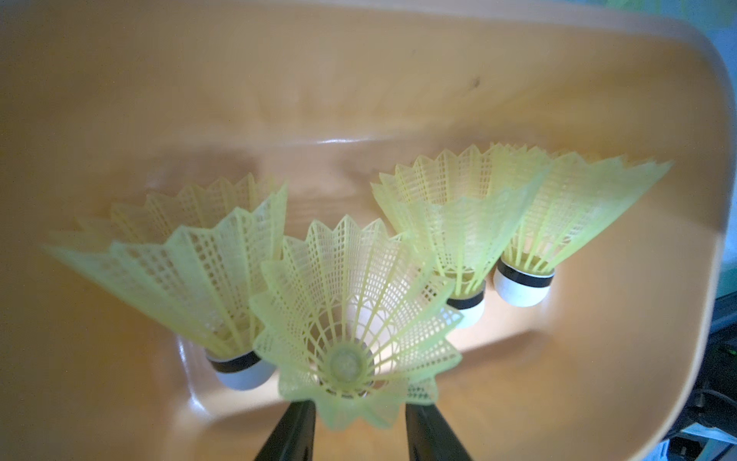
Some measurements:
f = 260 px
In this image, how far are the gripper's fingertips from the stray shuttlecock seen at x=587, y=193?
It measures 124mm.
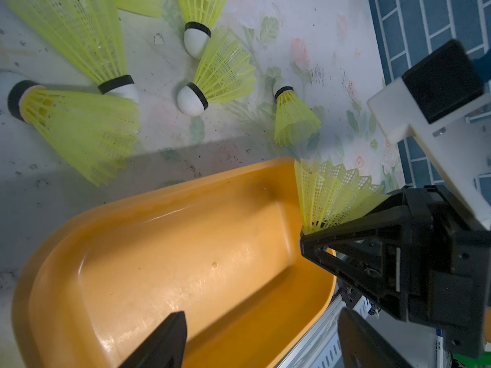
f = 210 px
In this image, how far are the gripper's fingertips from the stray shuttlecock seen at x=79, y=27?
It measures 203mm.
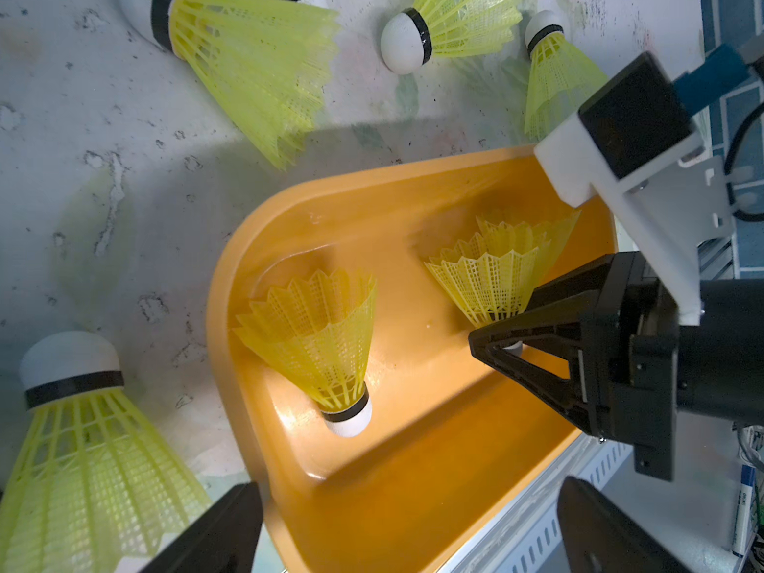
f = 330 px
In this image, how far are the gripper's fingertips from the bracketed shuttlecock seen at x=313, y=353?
It measures 63mm.
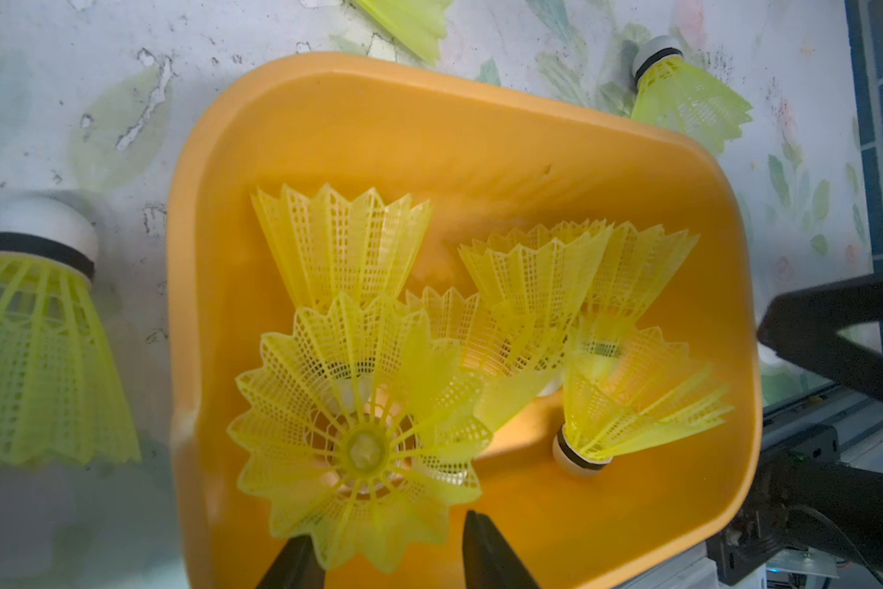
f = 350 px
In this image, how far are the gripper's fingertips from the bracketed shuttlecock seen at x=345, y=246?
It measures 76mm.
